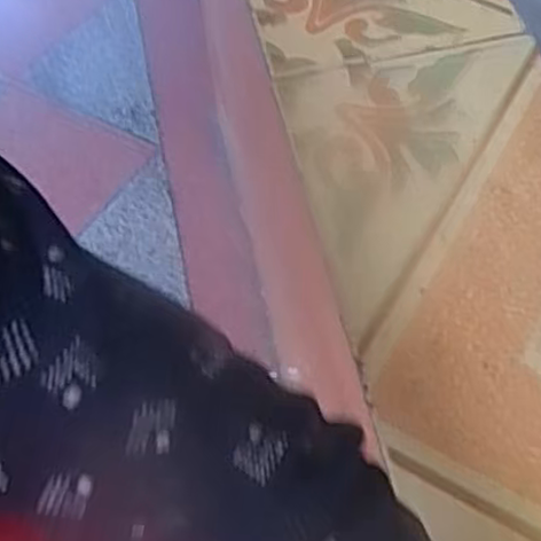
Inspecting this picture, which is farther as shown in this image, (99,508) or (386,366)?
(386,366)

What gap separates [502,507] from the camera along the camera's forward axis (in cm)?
40.4

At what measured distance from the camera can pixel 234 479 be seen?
9.49 inches

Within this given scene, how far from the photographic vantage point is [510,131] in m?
0.527

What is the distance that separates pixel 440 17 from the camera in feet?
1.954

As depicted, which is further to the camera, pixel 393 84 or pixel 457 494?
pixel 393 84

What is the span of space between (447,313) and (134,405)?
0.882 feet

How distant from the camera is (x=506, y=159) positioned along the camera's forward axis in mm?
512

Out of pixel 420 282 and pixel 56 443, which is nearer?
pixel 56 443

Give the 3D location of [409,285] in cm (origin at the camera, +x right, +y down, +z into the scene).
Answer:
(8.4, 0.9, 46.8)

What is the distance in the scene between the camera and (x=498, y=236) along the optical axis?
0.482 meters

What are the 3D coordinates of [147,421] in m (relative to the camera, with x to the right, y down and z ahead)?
(-0.032, 0.040, 0.232)

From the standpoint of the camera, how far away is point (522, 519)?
0.400 meters

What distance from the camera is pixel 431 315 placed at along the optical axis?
459 millimetres

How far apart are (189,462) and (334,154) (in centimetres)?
33.0

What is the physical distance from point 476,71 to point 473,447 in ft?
0.929

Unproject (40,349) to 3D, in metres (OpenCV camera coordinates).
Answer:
(-0.057, 0.019, 0.217)

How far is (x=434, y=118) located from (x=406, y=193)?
0.071m

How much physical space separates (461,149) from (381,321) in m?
0.143

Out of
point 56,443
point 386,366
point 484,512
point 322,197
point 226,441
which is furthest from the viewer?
point 322,197

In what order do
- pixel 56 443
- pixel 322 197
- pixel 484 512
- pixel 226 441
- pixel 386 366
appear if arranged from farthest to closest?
1. pixel 322 197
2. pixel 386 366
3. pixel 484 512
4. pixel 226 441
5. pixel 56 443

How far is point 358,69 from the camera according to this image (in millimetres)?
572

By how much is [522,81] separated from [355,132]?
13.3 cm
